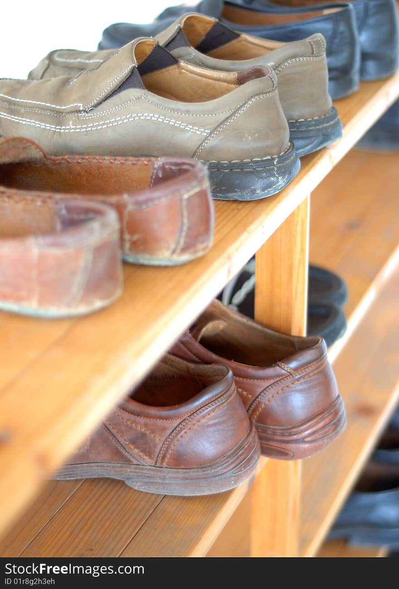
- Ignore everything else; how wide is the vertical wooden shelf support at pixel 289,320? Answer in a sentence.
- My estimate is 45 mm.
- What would you say the width of the brown leather shoe at pixel 174,434 is? Answer in a sentence.
- It measures about 101 mm.
- Of the vertical wooden shelf support at pixel 289,320 and the brown leather shoe at pixel 174,434, which is a longer way from the camera? Answer in a sentence.
- It's the vertical wooden shelf support.
- Between the brown leather shoe at pixel 174,434 and the vertical wooden shelf support at pixel 289,320, what's the distance? Answer in a sentence.
- I get 185 mm.
